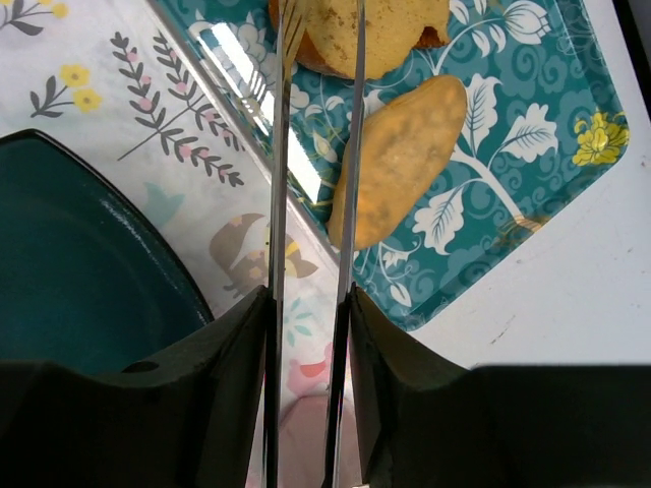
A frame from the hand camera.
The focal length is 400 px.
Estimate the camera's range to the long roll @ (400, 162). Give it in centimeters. Roughly 25.2 centimeters from the viewpoint.
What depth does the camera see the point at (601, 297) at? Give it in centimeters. Its depth is about 38.2 centimeters.
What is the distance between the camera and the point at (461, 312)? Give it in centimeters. Around 33.8 centimeters.
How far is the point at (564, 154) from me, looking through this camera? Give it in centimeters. Somewhere near 33.3 centimeters.
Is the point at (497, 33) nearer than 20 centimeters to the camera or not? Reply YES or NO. NO
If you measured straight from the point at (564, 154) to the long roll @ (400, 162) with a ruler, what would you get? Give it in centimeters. Around 17.6 centimeters.
